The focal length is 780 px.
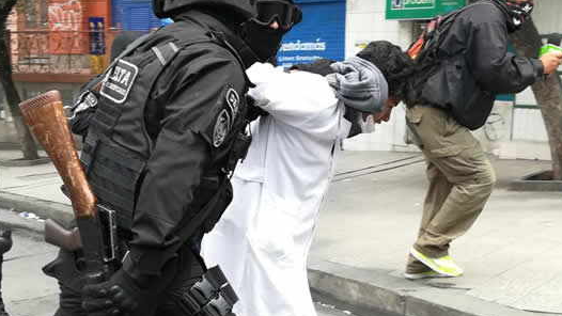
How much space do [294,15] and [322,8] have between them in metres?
10.2

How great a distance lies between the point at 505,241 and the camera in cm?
587

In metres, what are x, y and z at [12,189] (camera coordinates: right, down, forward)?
(-3.28, 0.38, 9.52)

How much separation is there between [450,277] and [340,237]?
1.61m

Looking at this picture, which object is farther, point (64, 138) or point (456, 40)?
point (456, 40)

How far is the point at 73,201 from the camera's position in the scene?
229cm

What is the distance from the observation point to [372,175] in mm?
9951

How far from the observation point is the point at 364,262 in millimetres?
5507

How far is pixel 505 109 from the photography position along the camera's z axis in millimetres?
11019

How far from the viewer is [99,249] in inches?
88.0

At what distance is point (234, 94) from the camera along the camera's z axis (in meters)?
2.30

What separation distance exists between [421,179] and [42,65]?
8936 mm

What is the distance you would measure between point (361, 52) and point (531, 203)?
4635mm

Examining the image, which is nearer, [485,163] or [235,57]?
[235,57]

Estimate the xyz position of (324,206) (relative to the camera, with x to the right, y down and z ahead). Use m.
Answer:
(0.44, 0.49, 7.87)

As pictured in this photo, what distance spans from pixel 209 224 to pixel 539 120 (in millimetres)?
9051

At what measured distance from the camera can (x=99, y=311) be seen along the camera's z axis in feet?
7.00

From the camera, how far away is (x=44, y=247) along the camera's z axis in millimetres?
6876

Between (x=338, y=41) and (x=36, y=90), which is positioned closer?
(x=338, y=41)

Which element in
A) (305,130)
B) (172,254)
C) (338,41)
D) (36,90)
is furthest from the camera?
(36,90)

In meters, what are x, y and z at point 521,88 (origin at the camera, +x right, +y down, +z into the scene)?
(1.34, -0.39, 4.30)

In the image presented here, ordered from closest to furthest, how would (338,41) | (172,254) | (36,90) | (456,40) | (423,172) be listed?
(172,254)
(456,40)
(423,172)
(338,41)
(36,90)

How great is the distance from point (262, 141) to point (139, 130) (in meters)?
0.91
